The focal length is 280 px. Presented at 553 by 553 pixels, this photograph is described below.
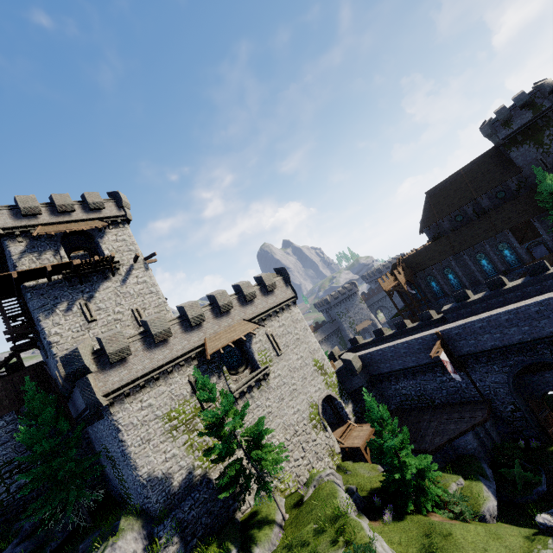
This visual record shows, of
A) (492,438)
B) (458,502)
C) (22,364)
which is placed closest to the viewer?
(458,502)

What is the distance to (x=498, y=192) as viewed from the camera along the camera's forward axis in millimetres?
41281

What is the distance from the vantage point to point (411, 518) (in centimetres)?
1673

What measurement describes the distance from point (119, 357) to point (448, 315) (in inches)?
1137

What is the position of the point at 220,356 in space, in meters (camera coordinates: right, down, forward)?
(-4.78, 6.86, 23.72)

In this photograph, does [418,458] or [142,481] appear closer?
[142,481]

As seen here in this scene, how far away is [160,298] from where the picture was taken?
1096 inches

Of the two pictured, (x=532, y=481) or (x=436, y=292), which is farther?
(x=436, y=292)

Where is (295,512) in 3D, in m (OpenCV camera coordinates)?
(1.24, 15.12, 17.69)

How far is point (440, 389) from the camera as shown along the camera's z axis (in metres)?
26.7

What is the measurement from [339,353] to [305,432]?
13.9 metres

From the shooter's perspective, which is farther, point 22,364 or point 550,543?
point 22,364

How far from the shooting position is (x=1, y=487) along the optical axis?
21.8 m

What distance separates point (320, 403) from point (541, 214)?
3831cm

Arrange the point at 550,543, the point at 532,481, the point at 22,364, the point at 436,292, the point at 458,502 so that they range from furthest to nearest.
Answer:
the point at 436,292 → the point at 22,364 → the point at 532,481 → the point at 458,502 → the point at 550,543

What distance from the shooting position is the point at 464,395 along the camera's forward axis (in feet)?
83.1

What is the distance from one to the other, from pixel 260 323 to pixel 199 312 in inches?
260

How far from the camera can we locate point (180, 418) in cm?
1934

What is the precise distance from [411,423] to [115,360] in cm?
2653

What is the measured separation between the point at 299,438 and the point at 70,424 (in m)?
19.5

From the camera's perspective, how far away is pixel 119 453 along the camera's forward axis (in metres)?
17.2

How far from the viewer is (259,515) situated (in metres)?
17.6

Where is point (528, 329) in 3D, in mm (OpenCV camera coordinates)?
(18788, 3964, 20625)
